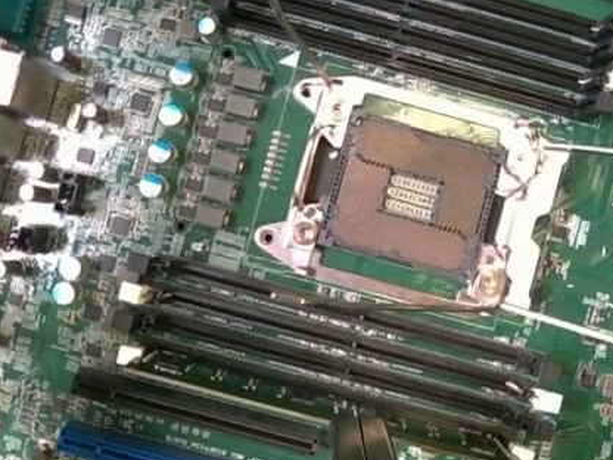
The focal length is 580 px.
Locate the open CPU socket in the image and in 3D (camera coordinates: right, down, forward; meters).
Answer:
(413, 195), at (0.040, -0.013, 0.216)

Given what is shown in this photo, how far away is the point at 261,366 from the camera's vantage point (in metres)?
0.216

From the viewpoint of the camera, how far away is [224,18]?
0.211 m

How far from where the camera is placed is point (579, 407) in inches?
8.54

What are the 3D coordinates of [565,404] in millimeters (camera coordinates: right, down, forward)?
(97, 66, 217)

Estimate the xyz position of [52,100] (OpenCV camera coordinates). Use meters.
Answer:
(-0.095, -0.048, 0.216)

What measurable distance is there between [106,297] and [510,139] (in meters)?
0.162

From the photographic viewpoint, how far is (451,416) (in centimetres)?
21.6

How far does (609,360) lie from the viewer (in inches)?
8.53

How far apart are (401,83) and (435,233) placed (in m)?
0.058

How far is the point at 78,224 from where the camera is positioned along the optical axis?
0.712 feet

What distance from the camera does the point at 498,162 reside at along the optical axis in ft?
0.695

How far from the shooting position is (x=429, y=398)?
0.705ft

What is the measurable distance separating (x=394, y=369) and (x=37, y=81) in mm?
164

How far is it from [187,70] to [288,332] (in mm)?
102
